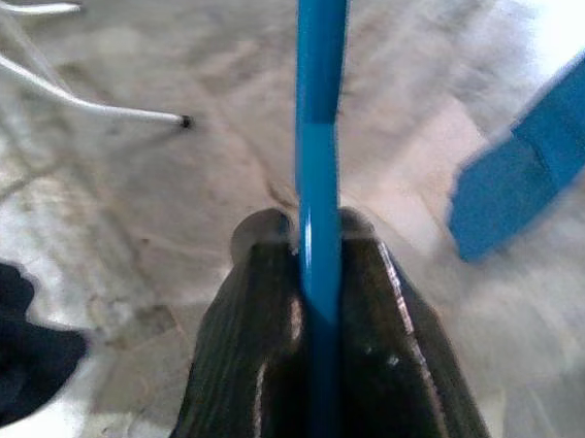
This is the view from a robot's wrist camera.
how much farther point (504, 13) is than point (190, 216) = 31.1 centimetres
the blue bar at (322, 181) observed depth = 7.1 centimetres
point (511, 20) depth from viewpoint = 114.0 centimetres
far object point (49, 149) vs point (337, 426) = Point (49, 149)
